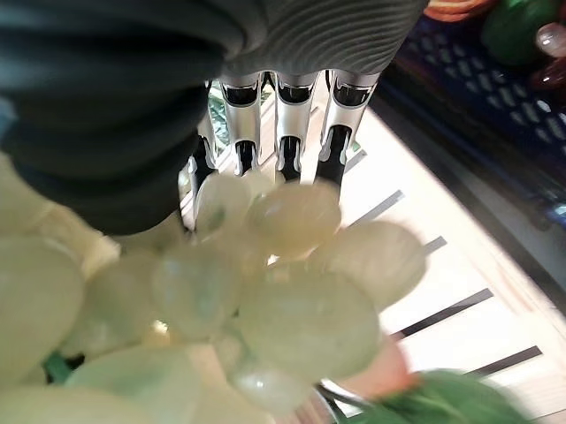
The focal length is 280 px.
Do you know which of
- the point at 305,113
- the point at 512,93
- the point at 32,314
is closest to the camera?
the point at 32,314

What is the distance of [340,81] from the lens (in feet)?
0.355

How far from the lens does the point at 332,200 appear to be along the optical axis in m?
0.088

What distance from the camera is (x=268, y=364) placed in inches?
2.31

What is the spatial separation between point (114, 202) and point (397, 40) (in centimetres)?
9.1

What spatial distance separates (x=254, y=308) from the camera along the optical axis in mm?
65

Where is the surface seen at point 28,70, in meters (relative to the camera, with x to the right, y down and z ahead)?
(-0.030, -0.020, 0.035)

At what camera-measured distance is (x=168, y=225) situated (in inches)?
3.06

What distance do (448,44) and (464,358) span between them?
374mm

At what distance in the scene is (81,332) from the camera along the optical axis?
62 millimetres

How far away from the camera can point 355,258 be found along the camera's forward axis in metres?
0.060

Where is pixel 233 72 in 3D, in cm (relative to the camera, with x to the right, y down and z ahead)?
(-1.1, -4.7, 8.7)

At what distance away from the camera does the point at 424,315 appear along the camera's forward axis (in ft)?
1.169

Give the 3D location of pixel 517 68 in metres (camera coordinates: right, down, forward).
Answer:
(0.272, -0.171, 0.303)

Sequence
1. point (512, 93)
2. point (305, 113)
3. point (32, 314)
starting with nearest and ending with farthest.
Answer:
point (32, 314), point (305, 113), point (512, 93)

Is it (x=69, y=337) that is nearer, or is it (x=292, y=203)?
(x=69, y=337)

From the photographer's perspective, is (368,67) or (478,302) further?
(478,302)

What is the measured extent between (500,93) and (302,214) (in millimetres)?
354

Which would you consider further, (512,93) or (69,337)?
(512,93)

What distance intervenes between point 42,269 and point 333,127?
0.121 meters

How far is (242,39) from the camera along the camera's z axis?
0.193 ft

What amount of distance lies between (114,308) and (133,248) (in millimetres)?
15

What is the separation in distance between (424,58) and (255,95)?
0.294 m
